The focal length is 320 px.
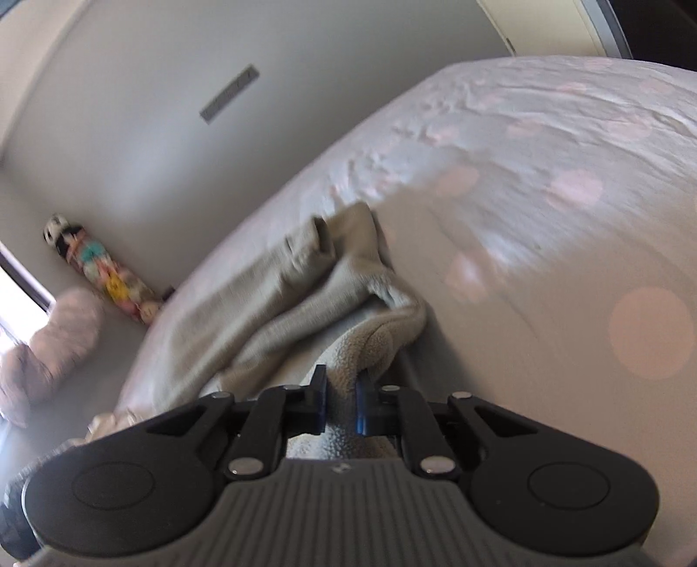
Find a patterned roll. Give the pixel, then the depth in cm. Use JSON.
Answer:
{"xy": [100, 271], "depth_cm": 172.1}

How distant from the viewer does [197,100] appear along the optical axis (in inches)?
58.69

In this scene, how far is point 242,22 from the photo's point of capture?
1284 mm

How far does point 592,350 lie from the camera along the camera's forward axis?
18.7 centimetres

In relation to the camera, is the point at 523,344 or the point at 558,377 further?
the point at 523,344

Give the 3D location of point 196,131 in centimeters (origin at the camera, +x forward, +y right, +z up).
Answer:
(158.5, -85.5, 95.4)

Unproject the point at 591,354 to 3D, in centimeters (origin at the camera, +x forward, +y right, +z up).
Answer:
(18.6, 18.1, -4.3)

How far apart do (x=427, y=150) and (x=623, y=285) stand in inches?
18.42

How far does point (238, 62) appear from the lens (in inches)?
55.87

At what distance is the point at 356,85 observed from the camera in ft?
5.266

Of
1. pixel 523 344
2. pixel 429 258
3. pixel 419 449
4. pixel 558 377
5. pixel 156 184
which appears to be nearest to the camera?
pixel 419 449

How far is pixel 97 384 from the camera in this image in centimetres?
145.8

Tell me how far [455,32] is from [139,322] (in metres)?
2.854

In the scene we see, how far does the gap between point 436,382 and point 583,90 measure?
54.4cm

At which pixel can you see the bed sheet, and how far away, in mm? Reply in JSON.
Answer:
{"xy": [566, 217], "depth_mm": 269}

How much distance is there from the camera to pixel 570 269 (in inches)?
9.36

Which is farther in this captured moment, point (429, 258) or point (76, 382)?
point (76, 382)

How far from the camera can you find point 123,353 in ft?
5.759

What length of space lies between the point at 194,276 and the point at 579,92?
4.388 ft
